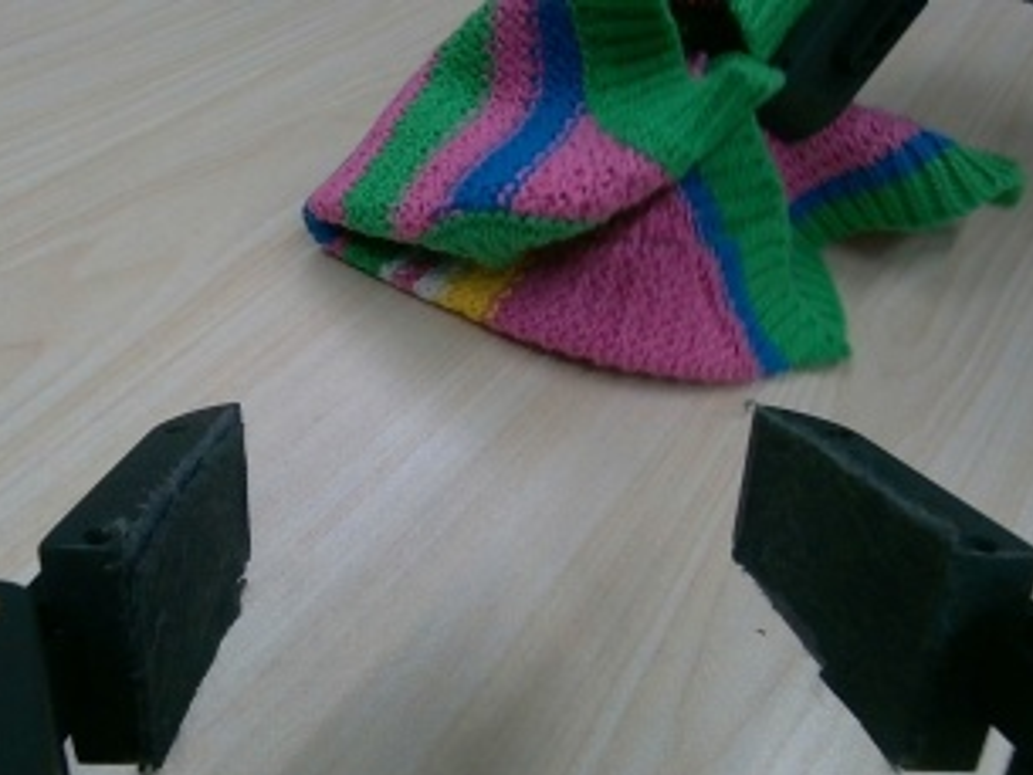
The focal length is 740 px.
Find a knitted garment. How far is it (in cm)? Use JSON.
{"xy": [567, 194], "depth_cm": 15.3}
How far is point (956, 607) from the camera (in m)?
0.066
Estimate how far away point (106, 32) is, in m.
0.268
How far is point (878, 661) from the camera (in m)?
0.074
